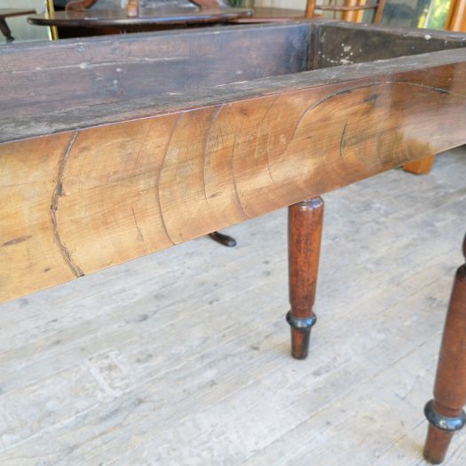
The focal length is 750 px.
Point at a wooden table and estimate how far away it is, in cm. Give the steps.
Location: (136, 21)
Endpoints: (27, 19), (251, 12)
Apparent size = √((251 - 27)² + (19 - 12)²) = 224 px
Real size ≈ 105.0 cm
Distance from the camera = focal length · real size / apparent size = 750 · 105.0 / 224 = 351.6 cm
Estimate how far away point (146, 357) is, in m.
2.763
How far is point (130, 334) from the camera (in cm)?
288.4
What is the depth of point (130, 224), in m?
1.677
